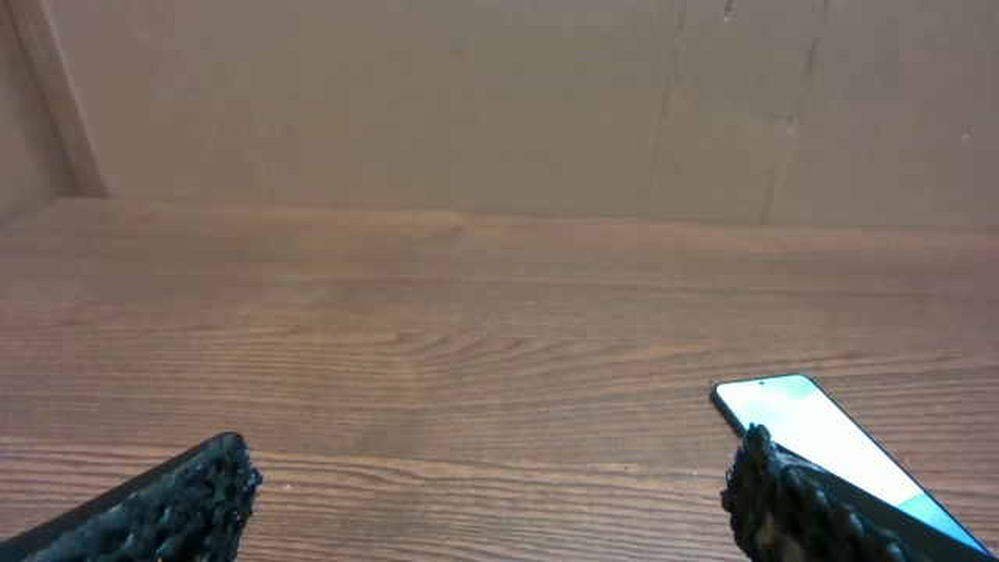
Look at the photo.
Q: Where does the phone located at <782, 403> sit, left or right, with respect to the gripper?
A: Right.
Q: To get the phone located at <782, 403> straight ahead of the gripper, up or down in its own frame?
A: Down.
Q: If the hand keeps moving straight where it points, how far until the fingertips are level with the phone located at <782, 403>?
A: 193 mm.
